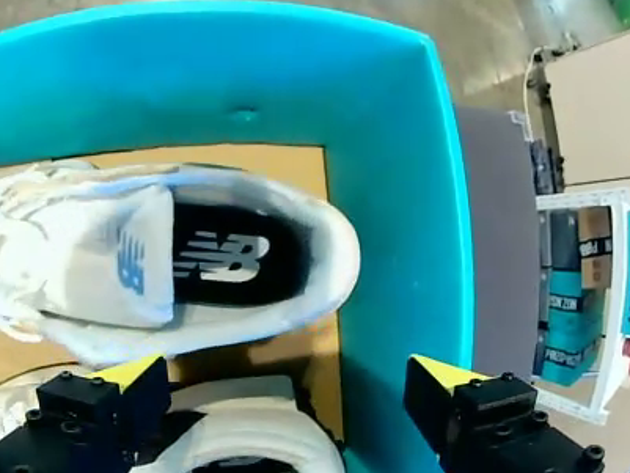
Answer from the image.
Q1. What depth does the camera see the point at column 550, row 184 at in meters? Reply in plain English.
A1. 1.142 m.

Q2. Which one is more in the foreground, the point at column 357, row 445 or the point at column 241, row 33? Reply in plain English.
A2. Closer: the point at column 241, row 33

Q3. what is distance of the point at column 428, row 88 to the camera
Report lengths in meters. Reply in plain English.
A3. Estimated at 0.136 m.

Q4. what is distance between the point at column 357, row 445 and the point at column 310, row 95
Report lengths in meters. Reply in plain English.
A4. Straight line: 0.267 m.

Q5. Would you say the point at column 310, row 95 or the point at column 412, row 41 is farther from the camera? Reply in plain English.
A5. I'd go with the point at column 310, row 95.

Q6. distance from camera to the point at column 445, row 47 in meters? Reply in plain English.
A6. The camera is 1.392 m from the point at column 445, row 47.

Q7. Work out how far the point at column 428, row 88 is from the point at column 241, row 33. Report lengths in meters. Reply in plain English.
A7. Around 0.086 m.

